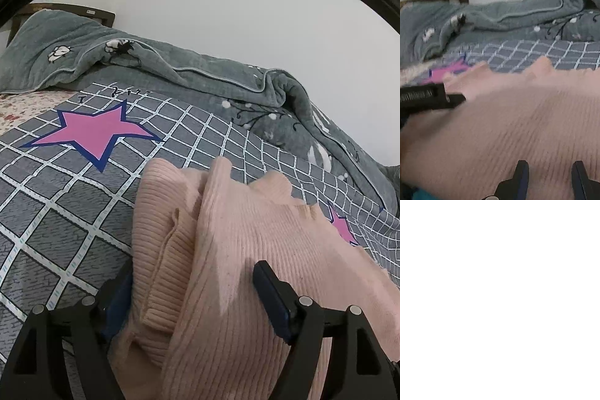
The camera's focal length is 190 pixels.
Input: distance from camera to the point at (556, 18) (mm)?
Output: Depth: 485 millimeters.
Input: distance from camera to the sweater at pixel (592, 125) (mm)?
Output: Depth: 132 millimeters.
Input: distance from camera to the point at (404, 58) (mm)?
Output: Depth: 735 millimeters.
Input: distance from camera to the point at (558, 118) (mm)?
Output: Depth: 150 millimeters.
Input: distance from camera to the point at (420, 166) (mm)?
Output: Depth: 152 millimeters.
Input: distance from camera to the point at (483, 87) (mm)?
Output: Depth: 255 millimeters.
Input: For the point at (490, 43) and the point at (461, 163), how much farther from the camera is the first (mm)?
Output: About 383 millimeters further away.
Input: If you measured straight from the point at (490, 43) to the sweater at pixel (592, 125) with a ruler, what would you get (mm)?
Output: Straight line: 440 millimeters.
